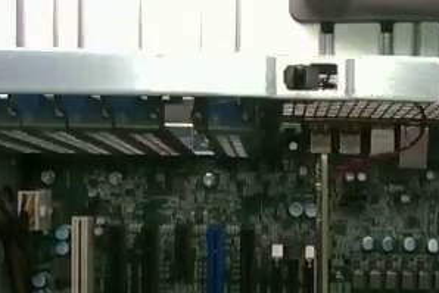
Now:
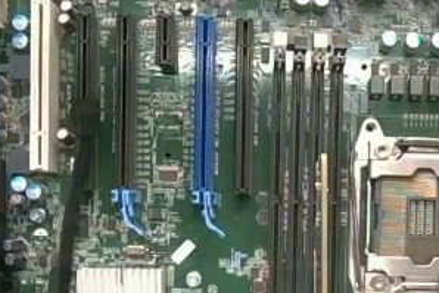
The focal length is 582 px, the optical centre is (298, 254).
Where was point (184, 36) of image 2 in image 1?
[198, 238]
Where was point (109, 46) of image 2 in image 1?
[135, 247]
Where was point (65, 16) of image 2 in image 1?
[99, 229]
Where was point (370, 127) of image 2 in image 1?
out of view
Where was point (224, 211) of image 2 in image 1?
out of view
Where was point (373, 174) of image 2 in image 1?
out of view
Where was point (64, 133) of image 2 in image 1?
out of view
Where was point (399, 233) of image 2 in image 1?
out of view
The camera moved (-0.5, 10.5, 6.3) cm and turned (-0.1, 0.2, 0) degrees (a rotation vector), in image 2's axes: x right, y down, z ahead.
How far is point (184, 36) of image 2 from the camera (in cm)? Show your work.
Match in image 1: (198, 238)
Lens distortion: small
Without the rotation = (198, 238) rotated by (0.1, -0.2, 0) degrees = (196, 237)
Disparity in y = 237 - 36 = 201 px
Pixels from centre = 237 - 254 = -17 px
Depth = (focal length · move down - pixels from centre · move ahead) / disparity = (582 · 10.5 - (-17) · 6.3) / 201 = (6111 - (-107.1)) / 201 = 6218.1 / 201 = 30.9 cm
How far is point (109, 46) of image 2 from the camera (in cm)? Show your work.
Match in image 1: (135, 247)
Lens distortion: small
Without the rotation = (135, 247) rotated by (0.1, -0.2, 0) degrees = (133, 246)
Disparity in y = 246 - 46 = 200 px
Pixels from centre = 246 - 254 = -8 px
Depth = (focal length · move down - pixels from centre · move ahead) / disparity = (582 · 10.5 - (-8) · 6.3) / 200 = (6111 - (-50.4)) / 200 = 6161.4 / 200 = 30.8 cm
